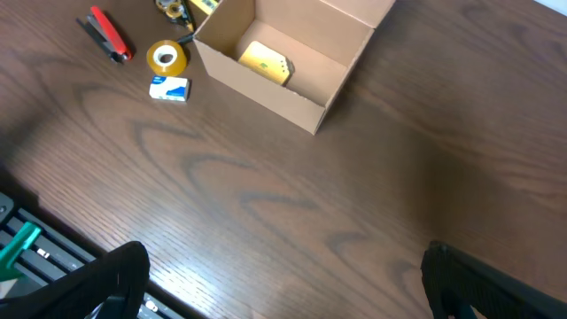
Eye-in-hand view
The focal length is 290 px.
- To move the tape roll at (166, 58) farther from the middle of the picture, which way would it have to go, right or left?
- left
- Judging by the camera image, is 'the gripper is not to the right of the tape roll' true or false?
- false
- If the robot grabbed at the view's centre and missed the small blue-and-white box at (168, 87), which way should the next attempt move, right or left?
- left
